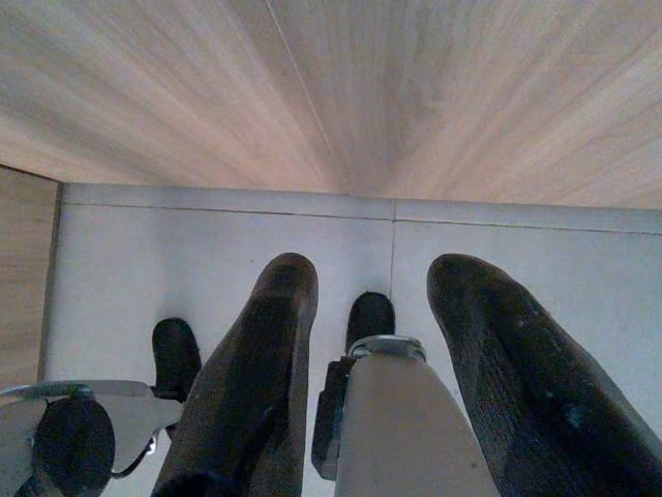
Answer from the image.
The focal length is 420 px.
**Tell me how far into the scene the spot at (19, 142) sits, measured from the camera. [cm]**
43.5

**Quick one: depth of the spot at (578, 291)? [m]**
0.603

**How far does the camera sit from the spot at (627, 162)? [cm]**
35.4

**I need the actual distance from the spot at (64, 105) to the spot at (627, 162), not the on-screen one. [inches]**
18.2

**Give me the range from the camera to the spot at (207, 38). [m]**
0.202

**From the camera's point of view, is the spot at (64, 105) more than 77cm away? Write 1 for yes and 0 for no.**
0

